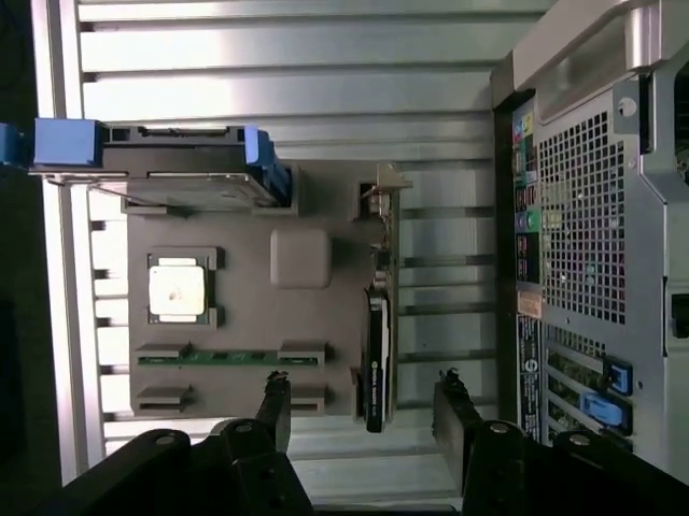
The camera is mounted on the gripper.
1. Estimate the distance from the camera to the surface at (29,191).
119.6 cm
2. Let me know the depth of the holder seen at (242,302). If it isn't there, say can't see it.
34.1 cm
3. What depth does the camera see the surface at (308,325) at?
34.4 cm
